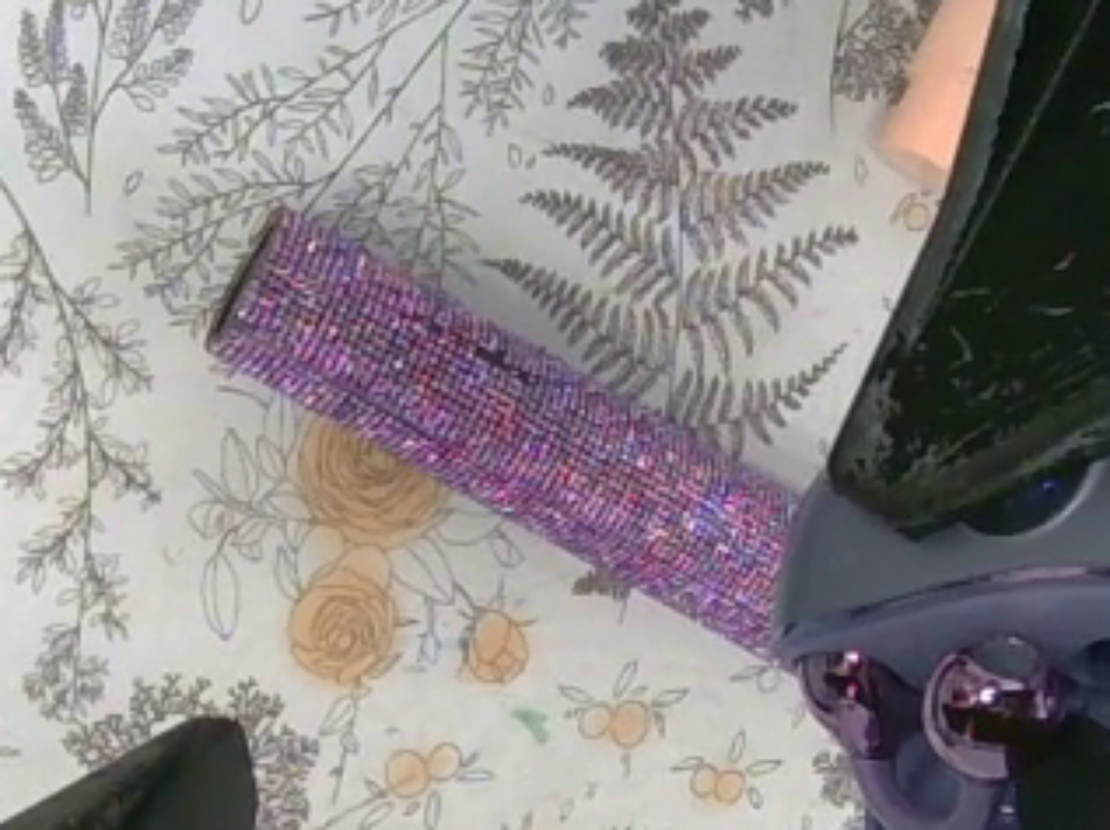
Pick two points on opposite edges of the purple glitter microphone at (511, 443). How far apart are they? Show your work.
Physical size: about 3.6 cm
Endpoints: (480, 501), (558, 360)
Apparent size = sqrt((558 - 480)^2 + (501 - 360)^2) = 161 px
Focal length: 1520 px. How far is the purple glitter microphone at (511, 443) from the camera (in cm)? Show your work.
Distance from the camera = focal length * physical size / apparent size = 1520 * 3.6 / 161 = 34.0 cm
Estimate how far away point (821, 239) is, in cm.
39.9
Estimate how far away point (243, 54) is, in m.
0.34
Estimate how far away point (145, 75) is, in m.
0.33
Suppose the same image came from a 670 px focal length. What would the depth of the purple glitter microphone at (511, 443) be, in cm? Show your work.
Distance from the camera = focal length * physical size / apparent size = 670 * 3.6 / 161 = 15.0 cm
